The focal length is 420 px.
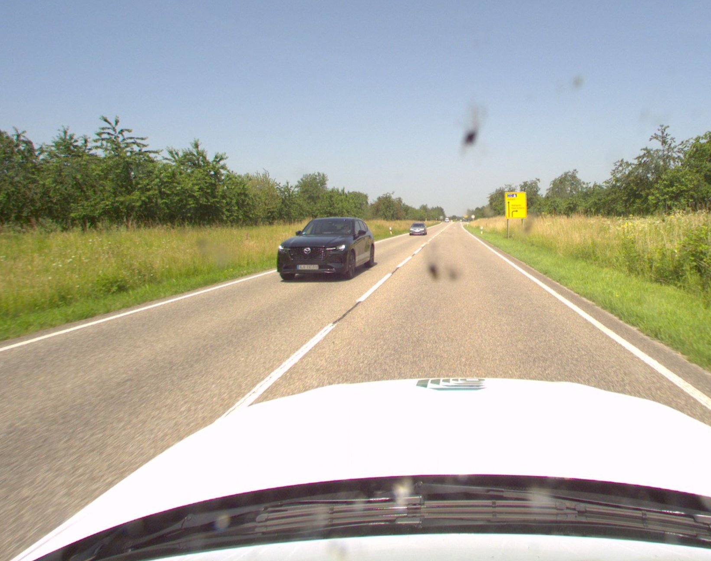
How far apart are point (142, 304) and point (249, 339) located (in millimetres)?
4411

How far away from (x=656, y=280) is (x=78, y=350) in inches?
407

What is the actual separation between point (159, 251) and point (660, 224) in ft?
49.1

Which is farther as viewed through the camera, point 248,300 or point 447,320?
point 248,300

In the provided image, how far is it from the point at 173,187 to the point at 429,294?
2382cm

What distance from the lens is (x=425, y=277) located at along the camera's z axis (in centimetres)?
1151

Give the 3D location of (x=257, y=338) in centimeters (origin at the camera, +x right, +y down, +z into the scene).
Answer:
(-121, 72, 615)

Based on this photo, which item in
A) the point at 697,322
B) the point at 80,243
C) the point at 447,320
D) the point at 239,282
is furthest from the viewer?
the point at 80,243

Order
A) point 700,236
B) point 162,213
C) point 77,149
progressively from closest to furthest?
point 700,236 → point 162,213 → point 77,149

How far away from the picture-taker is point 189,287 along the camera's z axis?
1133cm

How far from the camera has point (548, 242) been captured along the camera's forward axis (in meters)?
18.7

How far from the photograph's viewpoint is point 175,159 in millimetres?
33798

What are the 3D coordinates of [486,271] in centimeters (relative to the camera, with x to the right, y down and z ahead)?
(394, -22, 1214)

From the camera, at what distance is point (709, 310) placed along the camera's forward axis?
558 centimetres

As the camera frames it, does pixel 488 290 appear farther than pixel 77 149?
No

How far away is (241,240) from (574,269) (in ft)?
51.7

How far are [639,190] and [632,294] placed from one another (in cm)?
3188

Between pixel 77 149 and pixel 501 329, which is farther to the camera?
pixel 77 149

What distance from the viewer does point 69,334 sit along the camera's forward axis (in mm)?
7115

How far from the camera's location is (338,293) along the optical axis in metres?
9.54

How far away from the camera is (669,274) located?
7940 mm

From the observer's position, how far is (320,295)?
31.1 ft

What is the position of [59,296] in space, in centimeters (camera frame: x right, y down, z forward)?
(-588, 21, 1029)
